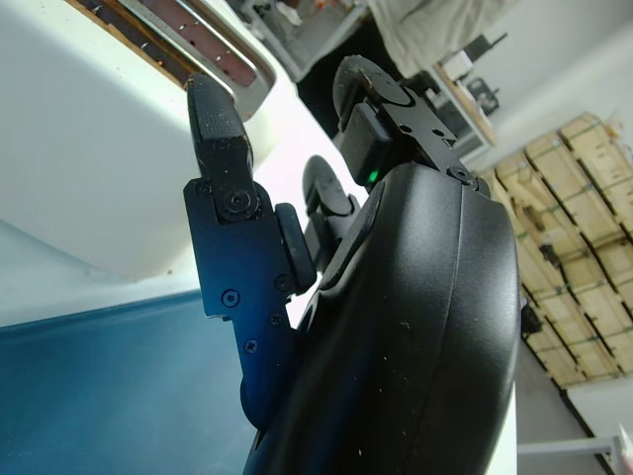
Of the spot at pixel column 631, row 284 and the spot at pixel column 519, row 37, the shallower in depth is the spot at pixel column 631, row 284.
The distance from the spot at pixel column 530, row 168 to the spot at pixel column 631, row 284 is 1.16m.
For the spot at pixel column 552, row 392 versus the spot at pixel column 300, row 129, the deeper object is the spot at pixel column 552, row 392.
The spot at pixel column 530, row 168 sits 2.50m from the camera.
